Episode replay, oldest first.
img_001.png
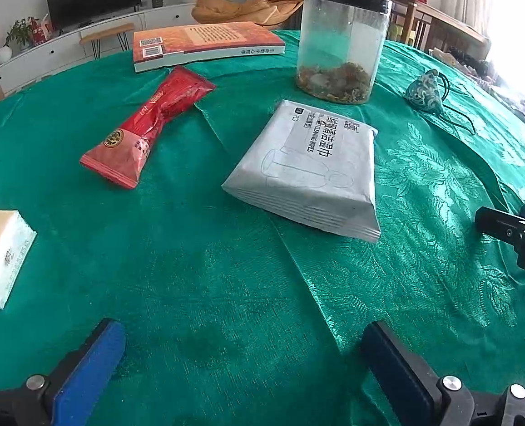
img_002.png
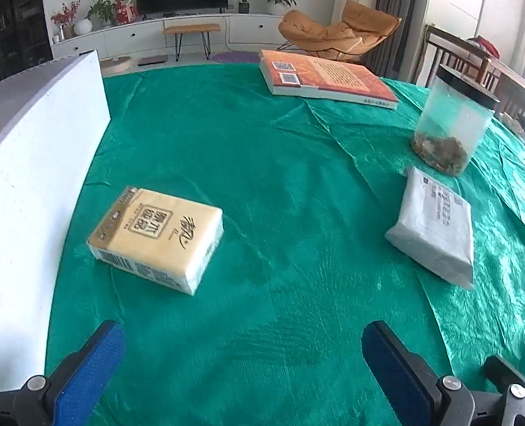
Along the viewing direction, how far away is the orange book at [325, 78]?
38.7 cm
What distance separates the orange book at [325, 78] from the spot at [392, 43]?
235.0 cm
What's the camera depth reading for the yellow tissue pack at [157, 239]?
15.5 cm
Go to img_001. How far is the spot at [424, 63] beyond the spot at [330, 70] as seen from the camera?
24.7 cm
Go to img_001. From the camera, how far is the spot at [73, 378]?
5.8 cm
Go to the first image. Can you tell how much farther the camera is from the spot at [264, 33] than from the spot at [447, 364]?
25.9 cm
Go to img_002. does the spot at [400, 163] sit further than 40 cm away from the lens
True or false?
False
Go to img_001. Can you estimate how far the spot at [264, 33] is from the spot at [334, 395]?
43.0 cm
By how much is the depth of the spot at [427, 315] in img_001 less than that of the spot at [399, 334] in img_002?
3.7 cm
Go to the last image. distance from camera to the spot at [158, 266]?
14.6 cm
